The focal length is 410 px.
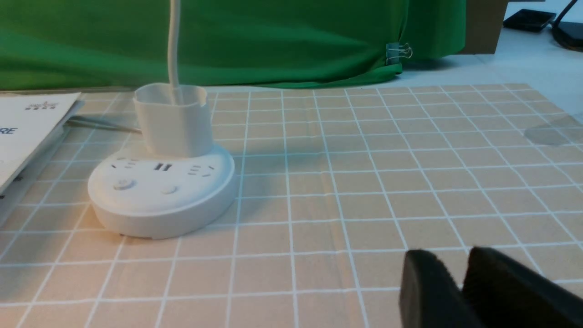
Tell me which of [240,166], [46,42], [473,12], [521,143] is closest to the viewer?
[240,166]

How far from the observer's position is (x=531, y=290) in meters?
0.093

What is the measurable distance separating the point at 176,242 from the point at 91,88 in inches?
14.72

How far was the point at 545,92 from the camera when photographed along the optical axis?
0.603 metres

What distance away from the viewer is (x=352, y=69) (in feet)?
2.065

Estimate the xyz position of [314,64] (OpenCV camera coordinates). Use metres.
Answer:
(0.035, -0.156, 0.624)

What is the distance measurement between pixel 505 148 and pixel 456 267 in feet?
0.694

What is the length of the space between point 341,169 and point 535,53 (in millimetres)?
528

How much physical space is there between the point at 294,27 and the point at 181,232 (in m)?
0.367

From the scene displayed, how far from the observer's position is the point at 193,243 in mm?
348

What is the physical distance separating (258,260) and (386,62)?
419 mm

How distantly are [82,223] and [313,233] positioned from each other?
205 mm

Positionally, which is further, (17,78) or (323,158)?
(17,78)

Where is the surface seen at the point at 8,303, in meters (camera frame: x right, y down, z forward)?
(-0.204, 0.098, 0.298)

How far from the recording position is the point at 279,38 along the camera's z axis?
0.601m

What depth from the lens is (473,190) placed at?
410 mm

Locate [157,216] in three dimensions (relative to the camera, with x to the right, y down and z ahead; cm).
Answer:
(-11.0, 4.0, 34.2)

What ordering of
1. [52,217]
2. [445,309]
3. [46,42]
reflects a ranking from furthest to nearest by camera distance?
[46,42] > [52,217] > [445,309]

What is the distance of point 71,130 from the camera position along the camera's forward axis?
1.671 feet

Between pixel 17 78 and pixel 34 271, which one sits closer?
pixel 34 271

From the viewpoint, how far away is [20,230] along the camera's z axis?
0.360 metres

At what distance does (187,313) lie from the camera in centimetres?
29.2
